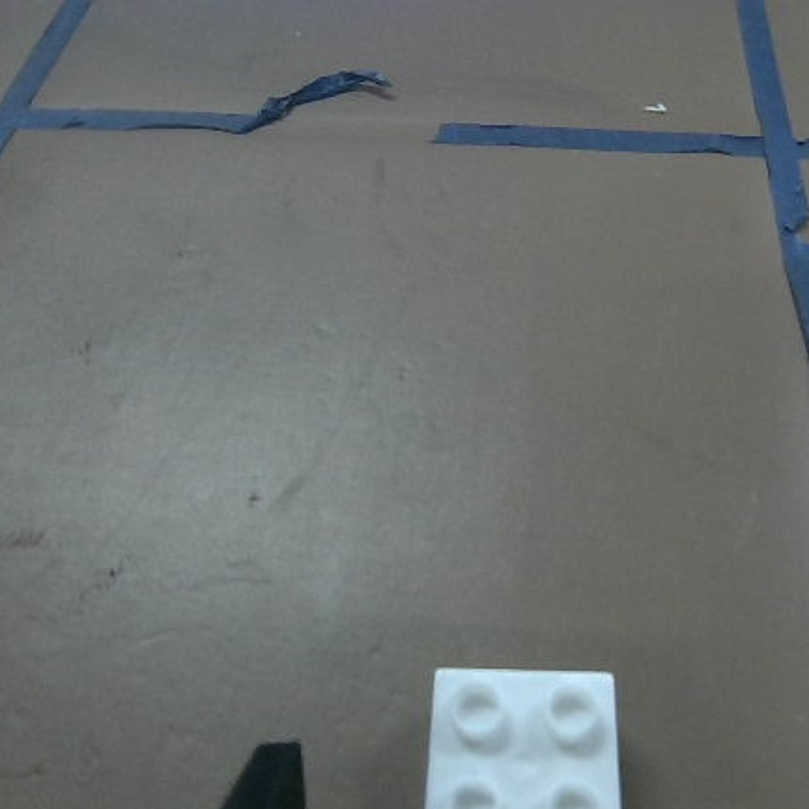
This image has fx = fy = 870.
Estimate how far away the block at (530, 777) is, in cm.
14.3
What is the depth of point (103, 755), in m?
0.165
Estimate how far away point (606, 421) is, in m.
0.208
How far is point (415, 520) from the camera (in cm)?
19.3
